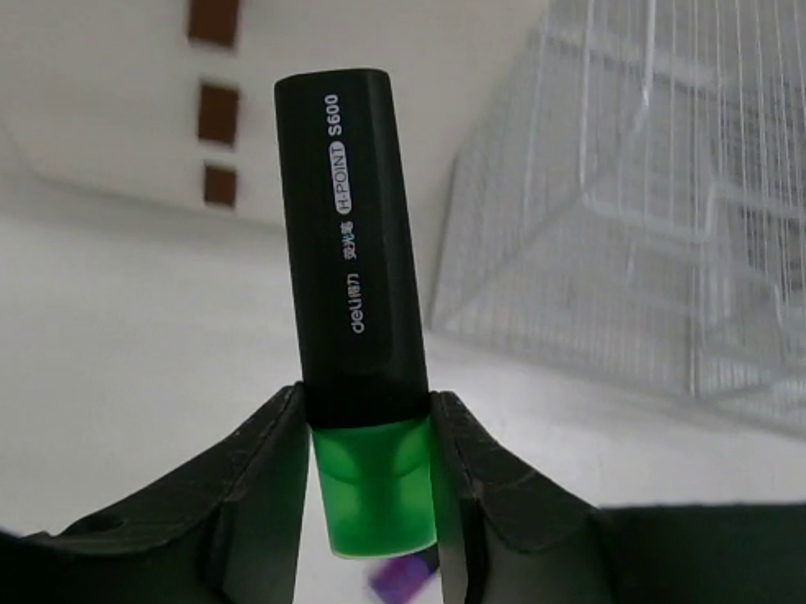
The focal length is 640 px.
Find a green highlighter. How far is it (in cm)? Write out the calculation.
Location: (357, 299)
Edges: (330, 71), (385, 557)
Size in the image = sqrt((385 - 330)^2 + (557 - 71)^2) = 489 px
True size: about 10.1 cm
Distance from the camera = focal length * true size / size in the image = 640 * 10.1 / 489 = 13.2 cm
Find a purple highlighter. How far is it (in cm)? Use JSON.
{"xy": [396, 581], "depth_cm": 39.3}
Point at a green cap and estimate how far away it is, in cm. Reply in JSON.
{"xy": [375, 470], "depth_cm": 13.4}
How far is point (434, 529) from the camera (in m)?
0.14
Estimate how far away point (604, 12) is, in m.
0.56
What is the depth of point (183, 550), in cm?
6.3
